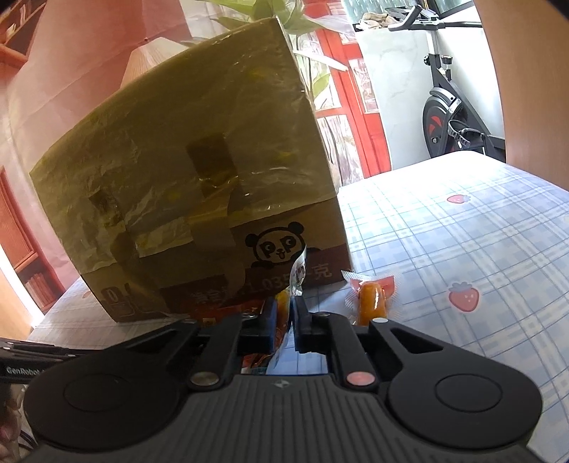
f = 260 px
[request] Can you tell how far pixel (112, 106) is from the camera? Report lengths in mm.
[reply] Roughly 151 mm from the viewpoint.
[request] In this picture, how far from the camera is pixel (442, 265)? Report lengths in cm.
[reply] The depth is 18.5 cm.
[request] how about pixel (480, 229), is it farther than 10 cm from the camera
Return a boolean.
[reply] True
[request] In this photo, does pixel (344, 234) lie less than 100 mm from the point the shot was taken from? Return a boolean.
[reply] False
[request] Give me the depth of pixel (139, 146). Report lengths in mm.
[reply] I'd say 166 mm.
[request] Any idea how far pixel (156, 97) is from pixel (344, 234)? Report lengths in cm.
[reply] 17.0 cm
